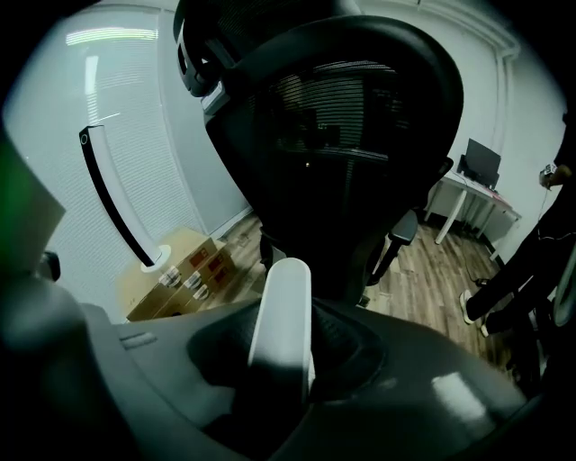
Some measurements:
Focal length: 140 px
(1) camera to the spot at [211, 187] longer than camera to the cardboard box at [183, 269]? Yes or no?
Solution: Yes
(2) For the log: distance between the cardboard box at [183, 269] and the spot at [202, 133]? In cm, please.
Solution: That's roughly 116.3 cm.
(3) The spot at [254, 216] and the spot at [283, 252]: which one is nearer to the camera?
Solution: That would be the spot at [283, 252].
